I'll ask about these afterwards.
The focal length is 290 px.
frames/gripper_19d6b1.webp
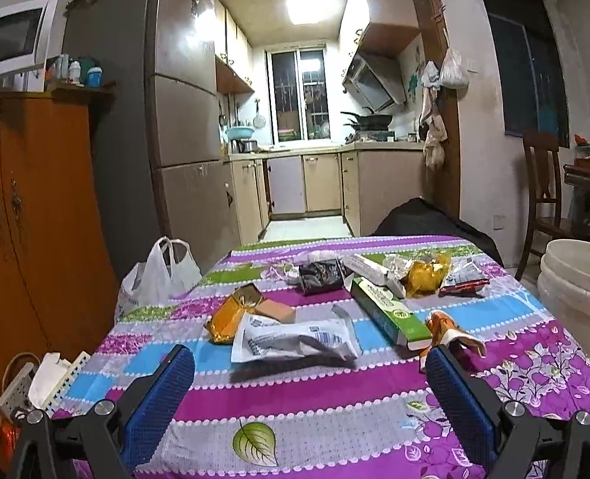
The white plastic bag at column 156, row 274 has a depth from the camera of 73.8 cm.
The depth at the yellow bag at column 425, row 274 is 39.2 cm.
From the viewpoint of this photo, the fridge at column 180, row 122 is 99.1 cm away.
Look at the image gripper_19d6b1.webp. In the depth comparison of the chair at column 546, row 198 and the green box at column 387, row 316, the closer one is the green box.
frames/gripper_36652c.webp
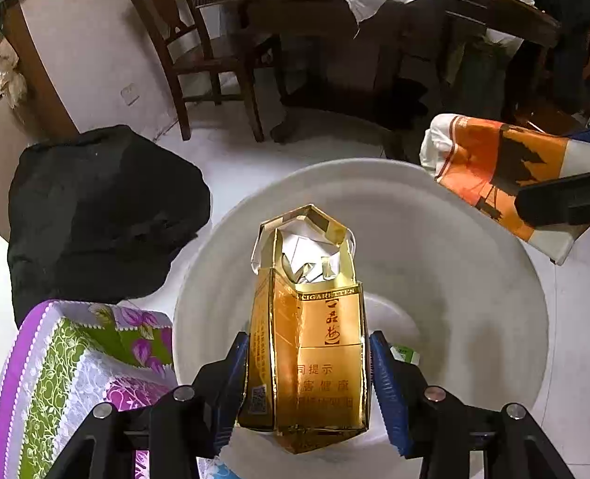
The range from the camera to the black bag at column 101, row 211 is 72.7 cm.
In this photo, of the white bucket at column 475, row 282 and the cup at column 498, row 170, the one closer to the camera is the cup.
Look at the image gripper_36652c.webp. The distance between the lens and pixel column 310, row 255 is 13.3 cm.
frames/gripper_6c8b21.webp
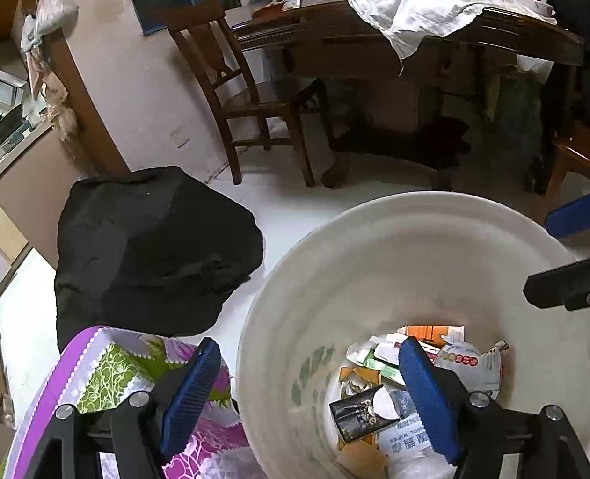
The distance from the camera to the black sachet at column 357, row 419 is 23.3 cm.
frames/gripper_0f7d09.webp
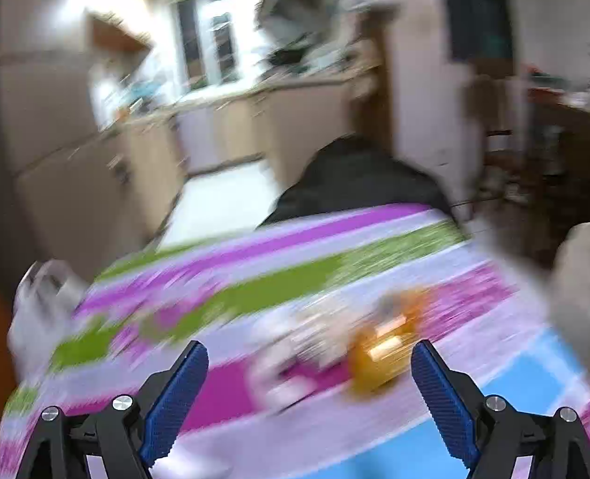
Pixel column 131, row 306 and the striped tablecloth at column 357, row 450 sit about 31.7 cm from each other.
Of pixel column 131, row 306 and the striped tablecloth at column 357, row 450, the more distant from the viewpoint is pixel column 131, row 306.
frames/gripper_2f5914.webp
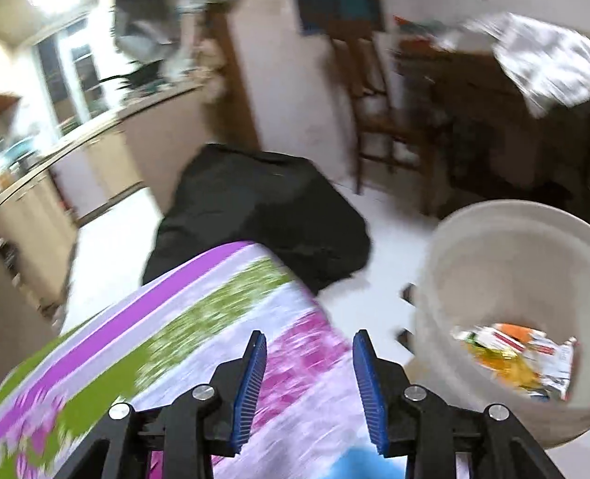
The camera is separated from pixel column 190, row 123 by 133.8 cm.
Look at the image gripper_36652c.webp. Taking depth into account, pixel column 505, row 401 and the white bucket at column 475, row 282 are 10.9 cm apart.
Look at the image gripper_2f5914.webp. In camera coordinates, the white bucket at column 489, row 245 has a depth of 26.2 cm.
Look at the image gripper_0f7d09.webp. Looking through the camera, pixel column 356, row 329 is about 20.8 cm away.
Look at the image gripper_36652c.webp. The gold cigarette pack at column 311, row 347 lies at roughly 10.5 cm from the camera.
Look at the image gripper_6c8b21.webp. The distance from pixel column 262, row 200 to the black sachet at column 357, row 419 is 110.3 cm.
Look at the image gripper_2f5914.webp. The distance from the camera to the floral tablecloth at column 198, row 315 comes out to 30.2 cm.
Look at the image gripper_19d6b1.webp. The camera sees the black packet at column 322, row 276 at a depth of 43.5 cm.
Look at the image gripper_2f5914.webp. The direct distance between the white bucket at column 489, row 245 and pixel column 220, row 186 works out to 102.8 cm.
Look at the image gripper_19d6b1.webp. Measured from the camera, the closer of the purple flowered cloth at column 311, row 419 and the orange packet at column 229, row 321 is the purple flowered cloth.
